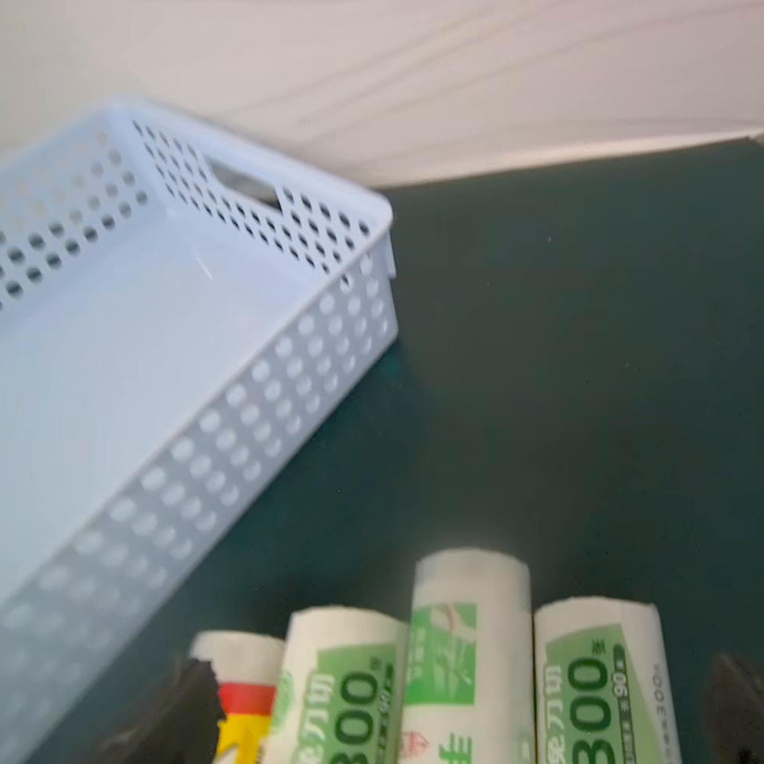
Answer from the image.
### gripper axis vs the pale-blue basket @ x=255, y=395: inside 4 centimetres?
no

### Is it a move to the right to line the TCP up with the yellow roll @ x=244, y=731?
no

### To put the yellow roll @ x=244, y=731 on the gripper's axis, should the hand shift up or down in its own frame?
down

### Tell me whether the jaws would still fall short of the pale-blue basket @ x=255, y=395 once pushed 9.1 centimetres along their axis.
yes

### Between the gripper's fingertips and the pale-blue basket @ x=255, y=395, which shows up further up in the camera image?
the pale-blue basket @ x=255, y=395

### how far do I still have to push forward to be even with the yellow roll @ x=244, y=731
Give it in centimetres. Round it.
5 centimetres

